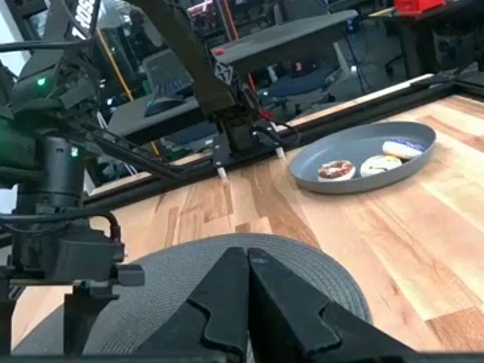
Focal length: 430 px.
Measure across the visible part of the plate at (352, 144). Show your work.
Physical size ≈ 18.5 cm
Edges: (292, 176), (435, 140)
Apparent size = √((435 - 292)² + (176 - 140)²) = 147 px
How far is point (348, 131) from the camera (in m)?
0.667
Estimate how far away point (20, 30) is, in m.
3.659
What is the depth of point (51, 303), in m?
0.524
